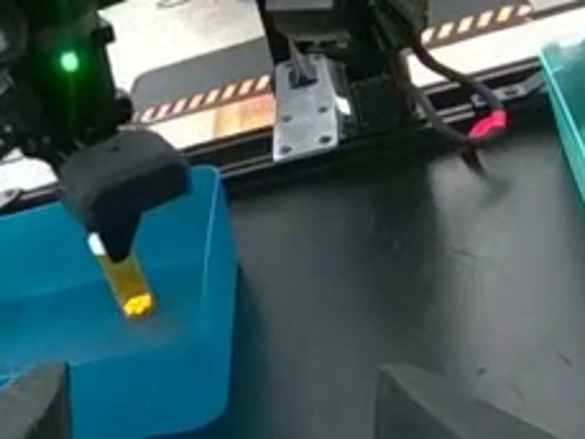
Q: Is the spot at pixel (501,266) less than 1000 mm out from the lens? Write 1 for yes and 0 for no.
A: 1
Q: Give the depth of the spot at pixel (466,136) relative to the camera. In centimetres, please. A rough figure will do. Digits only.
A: 61
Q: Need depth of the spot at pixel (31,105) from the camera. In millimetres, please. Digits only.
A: 424
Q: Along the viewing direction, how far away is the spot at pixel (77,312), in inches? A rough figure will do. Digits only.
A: 22
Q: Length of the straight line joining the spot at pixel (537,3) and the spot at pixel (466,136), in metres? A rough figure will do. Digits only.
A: 2.56
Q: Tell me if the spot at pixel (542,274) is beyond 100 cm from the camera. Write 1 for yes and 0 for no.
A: 0
